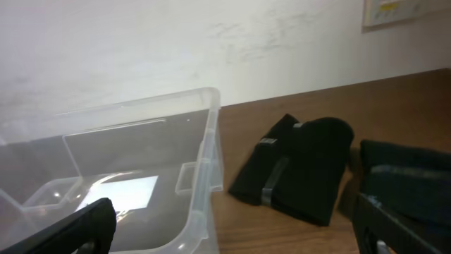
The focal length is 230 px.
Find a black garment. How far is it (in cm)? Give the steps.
Position in the image: (313, 144)
Edge pixels: (254, 149), (341, 176)
Size in pixels = √((341 − 254)² + (176 − 149)²) = 91 px
Actual size ≈ 12.6 cm
Depth = focal length × actual size ÷ size in pixels = 230 × 12.6 ÷ 91 = 31.8 cm
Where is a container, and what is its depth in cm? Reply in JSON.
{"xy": [130, 152], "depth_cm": 41.2}
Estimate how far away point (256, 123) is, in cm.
51.4
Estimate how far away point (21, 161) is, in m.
0.403
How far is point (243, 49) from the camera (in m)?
0.564
